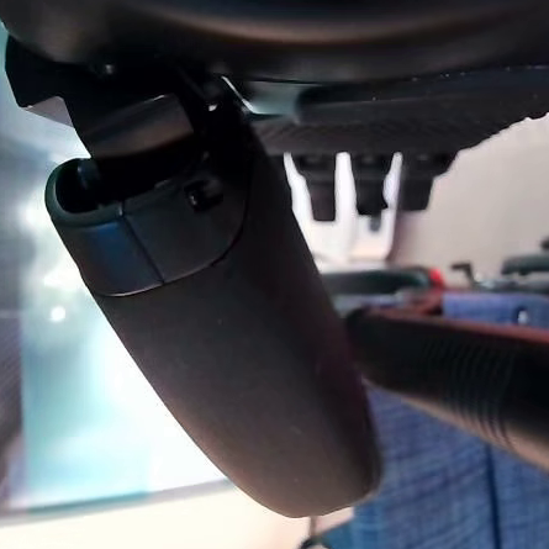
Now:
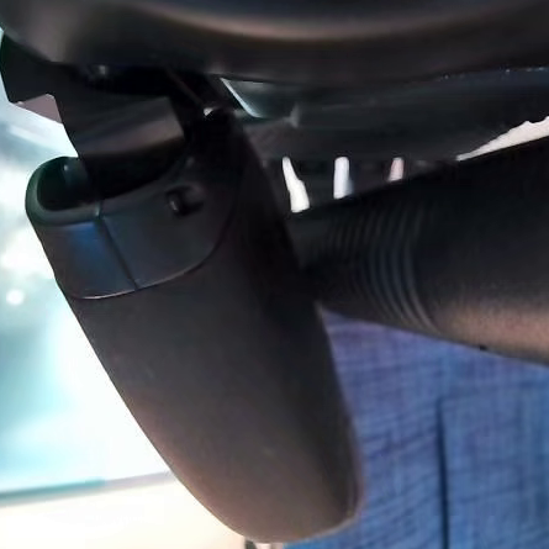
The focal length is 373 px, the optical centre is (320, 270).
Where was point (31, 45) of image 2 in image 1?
on the gripper
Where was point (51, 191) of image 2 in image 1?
on the gripper
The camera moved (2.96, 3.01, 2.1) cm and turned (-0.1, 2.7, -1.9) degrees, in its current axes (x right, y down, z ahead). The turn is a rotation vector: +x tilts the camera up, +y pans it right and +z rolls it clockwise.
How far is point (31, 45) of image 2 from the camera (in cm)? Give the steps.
In image 1: it moves with the camera, so can't triangulate
Estimated depth ≈ 4.4 cm
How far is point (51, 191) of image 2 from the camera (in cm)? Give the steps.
In image 1: it moves with the camera, so can't triangulate
Estimated depth ≈ 5.8 cm
